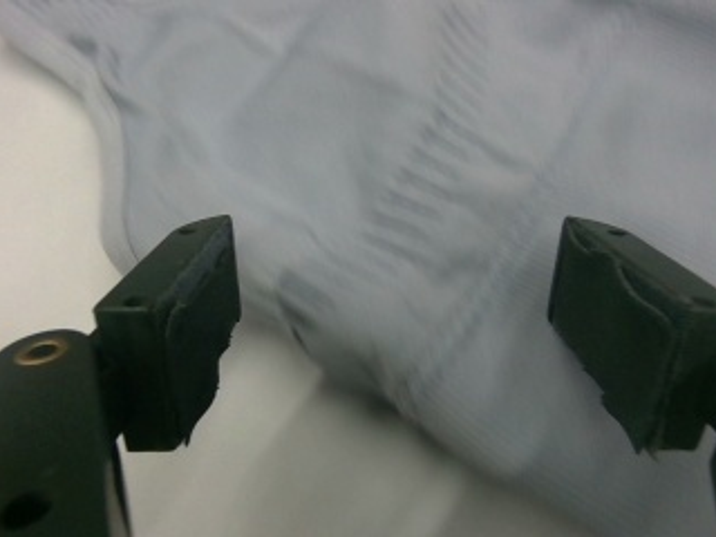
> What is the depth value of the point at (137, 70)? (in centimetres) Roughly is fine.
Roughly 17 cm.
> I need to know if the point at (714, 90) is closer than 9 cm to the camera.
No.
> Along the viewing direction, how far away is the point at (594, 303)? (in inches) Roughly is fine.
Roughly 3 in.
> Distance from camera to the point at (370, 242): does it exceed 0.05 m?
Yes.
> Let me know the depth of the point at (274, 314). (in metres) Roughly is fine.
Roughly 0.11 m.
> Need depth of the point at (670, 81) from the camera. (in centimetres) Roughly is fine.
Roughly 14 cm.
